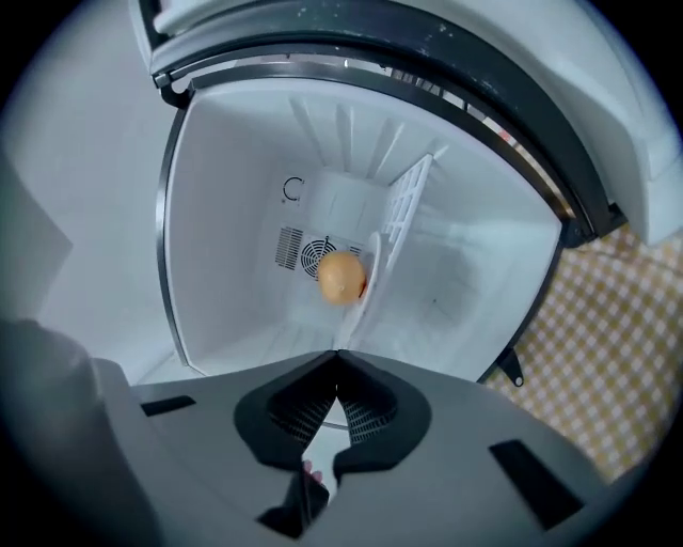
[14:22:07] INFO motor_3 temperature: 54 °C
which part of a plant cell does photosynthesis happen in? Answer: the chloroplasts
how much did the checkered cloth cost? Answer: can't tell from the photo
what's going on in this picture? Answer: a gripper is pointed into an open, mostly empty white fridge with a round, light orange object on a shelf inside.
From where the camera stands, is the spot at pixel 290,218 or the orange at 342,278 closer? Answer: the orange at 342,278
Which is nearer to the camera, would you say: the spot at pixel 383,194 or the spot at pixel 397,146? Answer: the spot at pixel 397,146
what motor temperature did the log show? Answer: 54 °C
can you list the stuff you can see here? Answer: open fridge, white shelf, round orange object, checkered cloth, gripper
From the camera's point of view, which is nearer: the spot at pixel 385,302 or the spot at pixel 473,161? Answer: the spot at pixel 473,161
